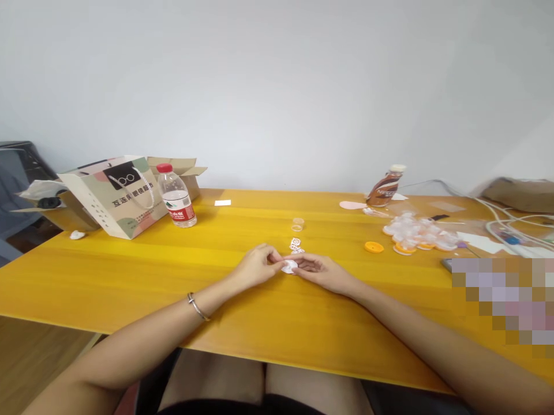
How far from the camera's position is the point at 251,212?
56.4cm

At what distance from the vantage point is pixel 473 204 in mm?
700

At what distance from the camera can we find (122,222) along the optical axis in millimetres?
374

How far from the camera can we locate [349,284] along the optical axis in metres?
0.30

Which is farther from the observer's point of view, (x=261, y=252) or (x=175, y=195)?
(x=175, y=195)

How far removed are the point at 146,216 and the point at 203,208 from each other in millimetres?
176

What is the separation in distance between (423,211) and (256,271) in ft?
1.92

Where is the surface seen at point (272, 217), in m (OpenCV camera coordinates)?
(-0.017, 0.038, 0.549)

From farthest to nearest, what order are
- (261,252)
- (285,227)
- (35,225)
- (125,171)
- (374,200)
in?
(35,225) → (374,200) → (285,227) → (125,171) → (261,252)

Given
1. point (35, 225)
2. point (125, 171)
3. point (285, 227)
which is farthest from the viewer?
point (35, 225)

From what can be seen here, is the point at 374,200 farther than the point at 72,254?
Yes

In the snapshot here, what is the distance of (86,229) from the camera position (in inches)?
16.72

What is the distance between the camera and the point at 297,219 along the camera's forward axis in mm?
481

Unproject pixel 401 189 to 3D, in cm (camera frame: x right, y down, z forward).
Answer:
(51.7, -10.2, 89.1)

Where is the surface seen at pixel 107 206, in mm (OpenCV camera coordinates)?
(-366, -4, 332)

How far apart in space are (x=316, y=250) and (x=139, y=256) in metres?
0.40

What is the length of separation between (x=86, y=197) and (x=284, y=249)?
17.89 inches

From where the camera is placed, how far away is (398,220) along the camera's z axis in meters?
0.51

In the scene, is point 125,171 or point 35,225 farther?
point 35,225

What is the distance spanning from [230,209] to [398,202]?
54.4 centimetres

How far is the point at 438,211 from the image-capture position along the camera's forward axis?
636 mm

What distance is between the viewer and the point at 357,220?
0.57m

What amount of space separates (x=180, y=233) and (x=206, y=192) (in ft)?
0.91
